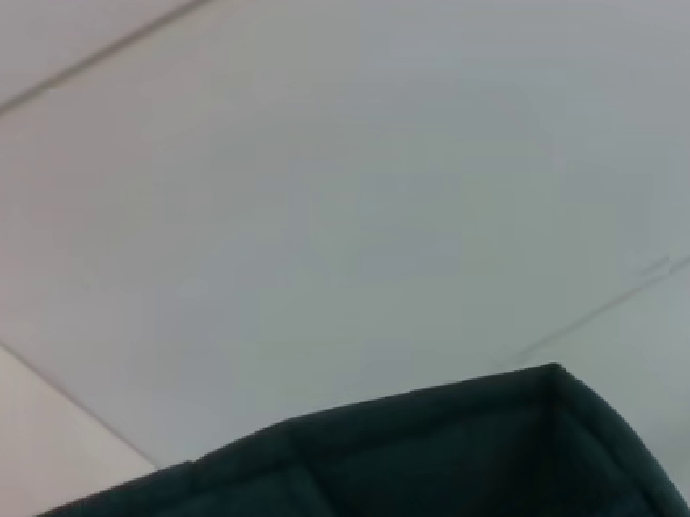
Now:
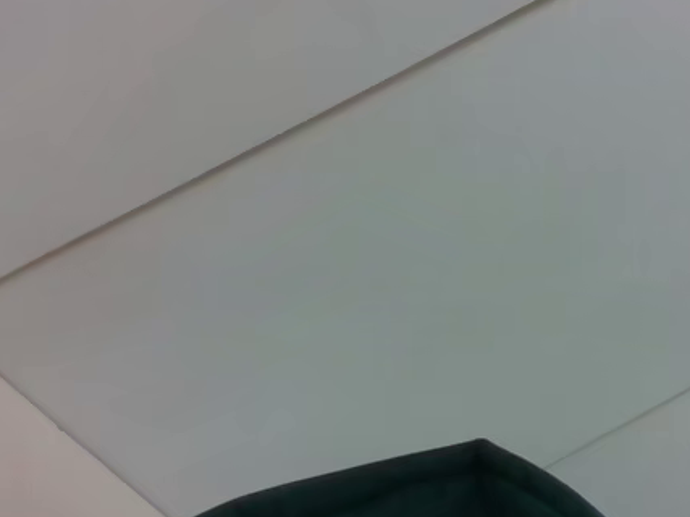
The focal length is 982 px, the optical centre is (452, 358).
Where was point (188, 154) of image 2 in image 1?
[95, 22]
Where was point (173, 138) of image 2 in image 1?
[78, 3]
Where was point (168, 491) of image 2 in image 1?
[101, 394]
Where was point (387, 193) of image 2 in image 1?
[319, 70]
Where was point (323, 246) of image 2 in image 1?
[252, 129]
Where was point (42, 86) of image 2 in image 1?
out of view
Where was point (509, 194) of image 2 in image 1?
[452, 74]
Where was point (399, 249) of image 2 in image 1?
[335, 133]
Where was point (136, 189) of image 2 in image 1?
[40, 62]
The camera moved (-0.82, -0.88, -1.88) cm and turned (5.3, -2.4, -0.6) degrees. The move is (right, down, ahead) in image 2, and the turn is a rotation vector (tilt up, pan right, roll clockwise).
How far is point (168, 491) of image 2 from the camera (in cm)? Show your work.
Same point in image 1: (101, 394)
Lens distortion: small
With the camera's turn undone = (101, 394) rotated by (-5.3, 2.4, 0.6) degrees = (144, 481)
Disparity in x = 144 - 168 = -24 px
Pixels from centre = 144 - 452 = -308 px
Depth = (focal length * move right - pixels from centre * move ahead) / disparity = (982 * (-0.82) - (-308) * (-1.88)) / (-24) = (-805.24 - 579.04) / (-24) = -1384.28 / (-24) = 57.7 cm
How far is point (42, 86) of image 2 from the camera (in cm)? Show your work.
Same point in image 1: out of view, so can't triangulate
Depth by eye ≈ 36.3 cm
